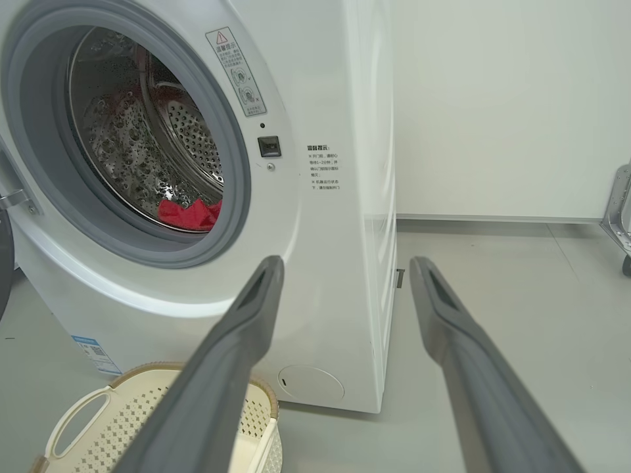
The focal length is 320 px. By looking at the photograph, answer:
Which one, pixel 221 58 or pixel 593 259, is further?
pixel 593 259

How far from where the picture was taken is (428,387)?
541 mm

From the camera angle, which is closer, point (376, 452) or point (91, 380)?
point (376, 452)

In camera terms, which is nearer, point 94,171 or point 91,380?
point 94,171

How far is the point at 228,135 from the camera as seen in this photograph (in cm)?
33.3

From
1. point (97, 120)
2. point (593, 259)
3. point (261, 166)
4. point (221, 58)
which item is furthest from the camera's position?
point (593, 259)

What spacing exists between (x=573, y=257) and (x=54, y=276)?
3.634 feet

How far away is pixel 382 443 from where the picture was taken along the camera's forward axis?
18.42 inches

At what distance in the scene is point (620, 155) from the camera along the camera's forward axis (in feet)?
2.309

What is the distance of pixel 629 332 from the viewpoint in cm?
56.7

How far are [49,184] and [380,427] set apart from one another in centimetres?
58.9

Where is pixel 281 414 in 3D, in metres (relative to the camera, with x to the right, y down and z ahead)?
(-0.059, 0.307, 0.539)

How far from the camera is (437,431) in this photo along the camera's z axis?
1.545ft

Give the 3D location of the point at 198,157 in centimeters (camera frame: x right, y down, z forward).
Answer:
(-27.1, -18.4, 78.4)

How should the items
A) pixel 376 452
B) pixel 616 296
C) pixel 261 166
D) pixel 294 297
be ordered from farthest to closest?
pixel 616 296
pixel 376 452
pixel 294 297
pixel 261 166

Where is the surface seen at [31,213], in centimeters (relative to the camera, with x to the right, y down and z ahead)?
(-39.7, -3.2, 46.4)

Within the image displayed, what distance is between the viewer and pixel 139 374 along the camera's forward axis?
1.607 feet

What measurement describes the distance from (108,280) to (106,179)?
0.508ft

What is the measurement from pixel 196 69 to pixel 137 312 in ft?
1.184

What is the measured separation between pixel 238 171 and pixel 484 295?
634 millimetres

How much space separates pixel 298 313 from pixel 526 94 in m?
0.701

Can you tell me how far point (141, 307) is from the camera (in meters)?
0.485

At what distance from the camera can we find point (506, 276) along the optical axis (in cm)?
77.0
